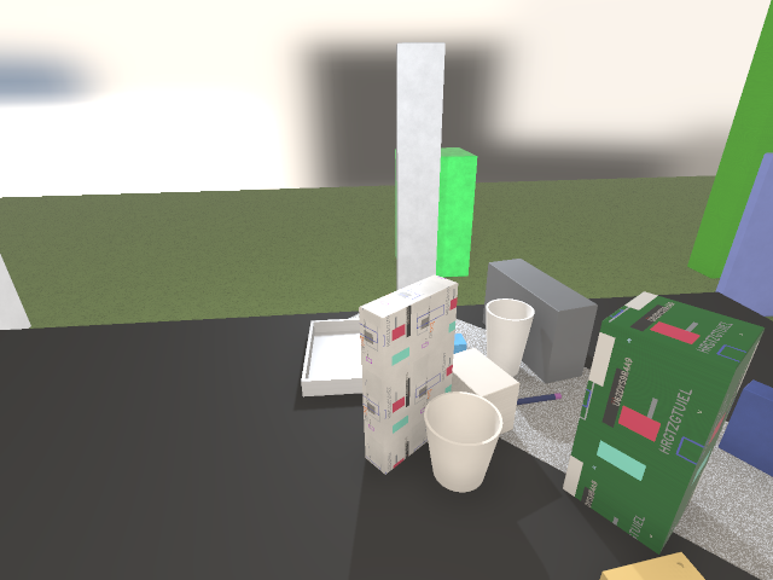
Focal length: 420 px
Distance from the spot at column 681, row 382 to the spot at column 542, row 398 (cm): 26.2 centimetres
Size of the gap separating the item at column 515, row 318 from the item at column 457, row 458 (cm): 14.5 centimetres
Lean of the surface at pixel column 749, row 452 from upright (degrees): 0°
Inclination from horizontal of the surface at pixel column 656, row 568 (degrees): 0°
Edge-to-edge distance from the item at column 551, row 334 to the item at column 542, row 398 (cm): 2.8 centimetres
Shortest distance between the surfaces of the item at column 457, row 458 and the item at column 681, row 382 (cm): 7.1 centimetres
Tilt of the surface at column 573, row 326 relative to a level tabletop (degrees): 90°
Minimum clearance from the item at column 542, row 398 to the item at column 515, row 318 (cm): 5.4 centimetres
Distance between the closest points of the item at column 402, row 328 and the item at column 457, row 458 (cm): 1.2 centimetres
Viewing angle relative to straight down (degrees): 65°
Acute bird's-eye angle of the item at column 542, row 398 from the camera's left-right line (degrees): 11°
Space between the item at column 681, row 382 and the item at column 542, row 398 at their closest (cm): 8.9 centimetres
